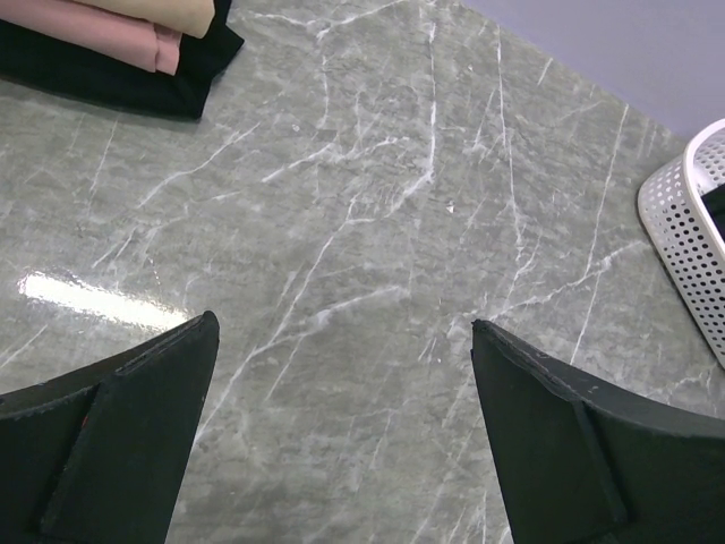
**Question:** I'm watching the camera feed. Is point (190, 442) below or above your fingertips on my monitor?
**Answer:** below

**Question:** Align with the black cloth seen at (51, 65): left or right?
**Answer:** left

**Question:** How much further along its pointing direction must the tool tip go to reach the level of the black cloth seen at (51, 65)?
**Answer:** 226 mm

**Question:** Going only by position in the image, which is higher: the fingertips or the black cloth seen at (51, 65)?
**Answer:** the black cloth seen at (51, 65)

